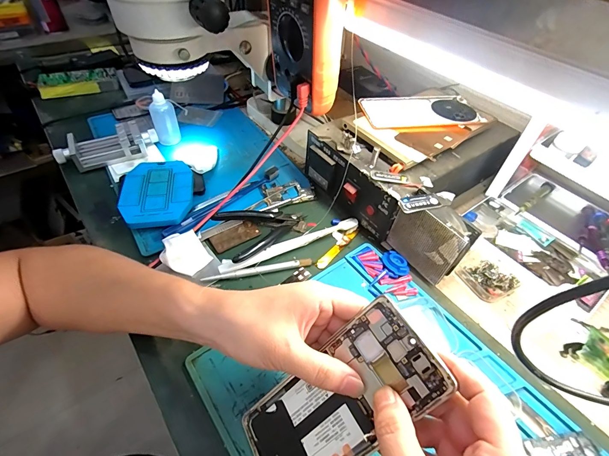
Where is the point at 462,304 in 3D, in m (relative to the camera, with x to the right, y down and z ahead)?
(0.182, 0.087, 0.367)

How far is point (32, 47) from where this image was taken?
702 mm

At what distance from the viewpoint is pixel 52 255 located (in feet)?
1.015

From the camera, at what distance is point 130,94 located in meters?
0.612

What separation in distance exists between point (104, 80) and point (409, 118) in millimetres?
579

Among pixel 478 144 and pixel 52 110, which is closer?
pixel 478 144

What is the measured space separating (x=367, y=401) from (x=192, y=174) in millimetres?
364

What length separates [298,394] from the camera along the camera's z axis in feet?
0.810

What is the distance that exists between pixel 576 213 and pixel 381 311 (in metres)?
0.444

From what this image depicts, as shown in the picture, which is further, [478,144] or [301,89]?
[478,144]

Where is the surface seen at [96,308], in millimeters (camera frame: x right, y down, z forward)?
(-183, 71, 282)

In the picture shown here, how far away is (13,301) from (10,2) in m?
0.762

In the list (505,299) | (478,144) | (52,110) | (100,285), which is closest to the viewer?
(100,285)

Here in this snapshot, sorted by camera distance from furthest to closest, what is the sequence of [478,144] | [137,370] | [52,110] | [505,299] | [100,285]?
[137,370] > [52,110] > [478,144] > [505,299] > [100,285]

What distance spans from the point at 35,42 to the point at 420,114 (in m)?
0.843

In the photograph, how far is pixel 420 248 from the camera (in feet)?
1.201

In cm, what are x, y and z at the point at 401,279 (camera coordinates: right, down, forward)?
(11.2, 6.0, 37.0)

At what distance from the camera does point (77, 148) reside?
1.569 ft

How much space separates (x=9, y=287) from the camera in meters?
0.290

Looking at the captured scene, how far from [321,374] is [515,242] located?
0.351 meters

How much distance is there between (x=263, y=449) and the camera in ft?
0.826

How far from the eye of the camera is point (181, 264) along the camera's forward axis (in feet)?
1.196

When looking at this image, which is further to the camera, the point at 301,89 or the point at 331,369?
the point at 301,89
